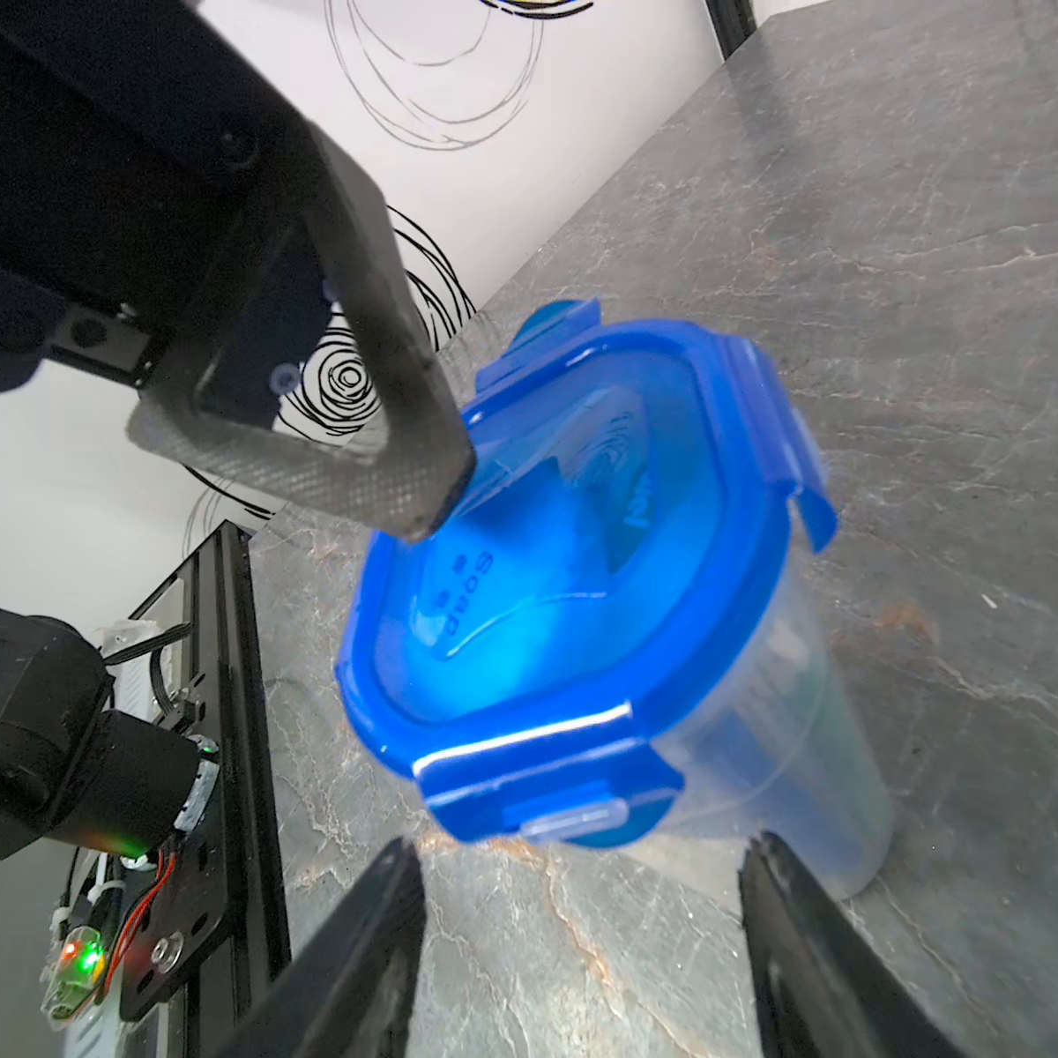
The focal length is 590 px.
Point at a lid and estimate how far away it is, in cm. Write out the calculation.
Pixel: (580, 566)
Edges: (435, 816), (724, 336)
Size in the image = sqrt((724 - 435)^2 + (816 - 336)^2) = 560 px
Real size: about 8.2 cm
Distance from the camera = focal length * real size / size in the image = 590 * 8.2 / 560 = 8.6 cm
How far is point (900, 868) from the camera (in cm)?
16.7
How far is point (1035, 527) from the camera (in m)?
0.198
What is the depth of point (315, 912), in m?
0.267
